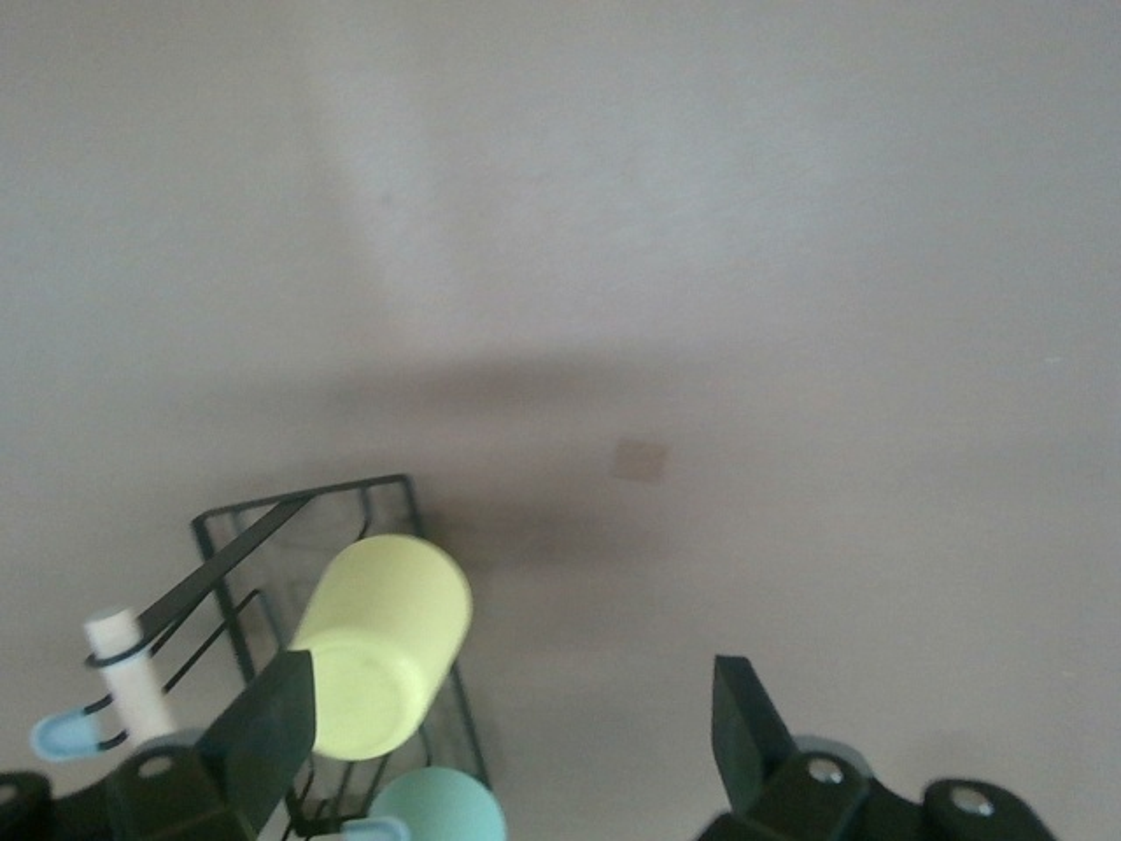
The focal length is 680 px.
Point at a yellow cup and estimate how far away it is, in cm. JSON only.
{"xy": [377, 645], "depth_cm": 26.0}
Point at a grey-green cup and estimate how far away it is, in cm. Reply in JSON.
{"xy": [437, 810], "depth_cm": 33.5}
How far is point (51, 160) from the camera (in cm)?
36.2
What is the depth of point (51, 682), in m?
0.429
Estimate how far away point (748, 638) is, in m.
0.419
